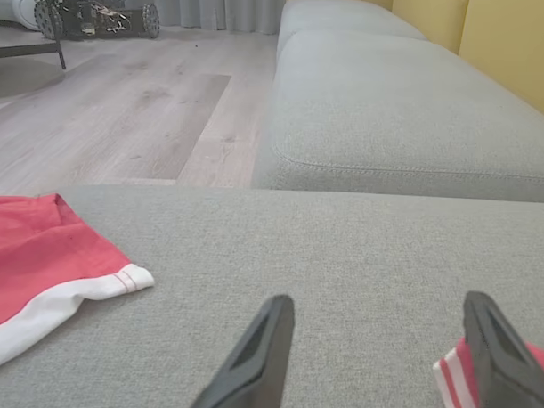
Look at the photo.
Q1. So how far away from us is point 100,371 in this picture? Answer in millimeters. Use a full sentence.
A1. From the viewpoint of this photo, point 100,371 is 243 millimeters away.

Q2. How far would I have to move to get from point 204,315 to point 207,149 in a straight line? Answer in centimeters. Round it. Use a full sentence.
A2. The distance separating point 204,315 and point 207,149 is roughly 132 centimeters.

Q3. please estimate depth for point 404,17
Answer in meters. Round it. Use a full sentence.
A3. Measured from the camera, point 404,17 is 2.27 meters away.

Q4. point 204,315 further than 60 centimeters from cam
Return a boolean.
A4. False

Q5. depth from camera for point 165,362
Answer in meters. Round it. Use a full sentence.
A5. The distance between the lens and point 165,362 is 0.24 meters.

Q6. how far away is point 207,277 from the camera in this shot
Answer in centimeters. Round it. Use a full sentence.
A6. Looking through the camera, point 207,277 is about 31 centimeters away.

